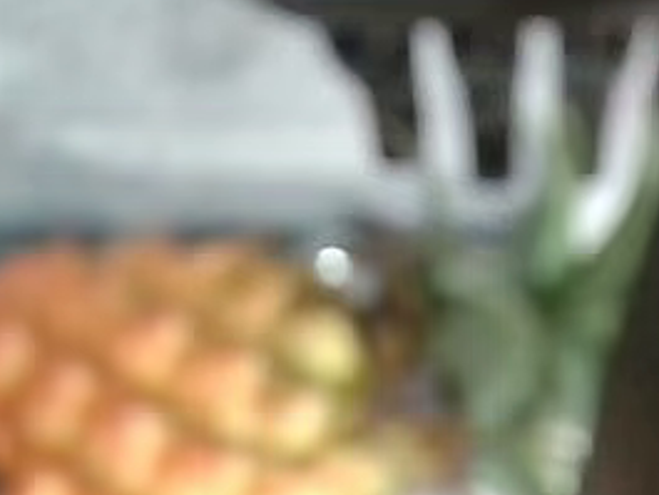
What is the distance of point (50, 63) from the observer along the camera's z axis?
533mm

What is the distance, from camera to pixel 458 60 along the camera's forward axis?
5.06 inches

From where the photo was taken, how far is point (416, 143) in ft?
0.518

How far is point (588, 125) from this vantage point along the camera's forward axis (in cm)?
13.7

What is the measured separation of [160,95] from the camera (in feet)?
1.865

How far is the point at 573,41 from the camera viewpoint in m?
0.115

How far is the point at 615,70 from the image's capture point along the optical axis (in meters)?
0.122
